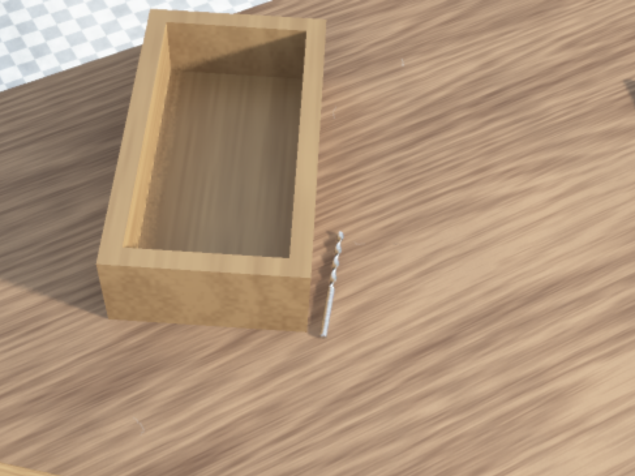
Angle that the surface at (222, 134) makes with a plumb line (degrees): 90 degrees
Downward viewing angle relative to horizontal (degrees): 52 degrees
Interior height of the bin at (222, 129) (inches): 1.2 in
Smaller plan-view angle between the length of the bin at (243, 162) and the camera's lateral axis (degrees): 87 degrees
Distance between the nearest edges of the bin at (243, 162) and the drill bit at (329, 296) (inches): 0.2 in
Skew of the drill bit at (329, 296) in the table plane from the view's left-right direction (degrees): 82 degrees
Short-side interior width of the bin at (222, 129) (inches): 2.5 in
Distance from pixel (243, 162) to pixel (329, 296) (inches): 3.1 in
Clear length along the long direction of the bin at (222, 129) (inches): 5.1 in
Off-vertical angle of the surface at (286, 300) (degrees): 0 degrees
